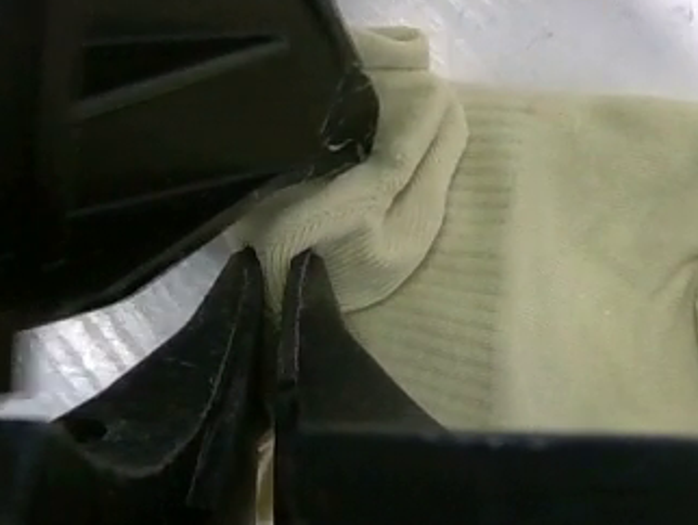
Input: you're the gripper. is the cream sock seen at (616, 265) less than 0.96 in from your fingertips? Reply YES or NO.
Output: NO
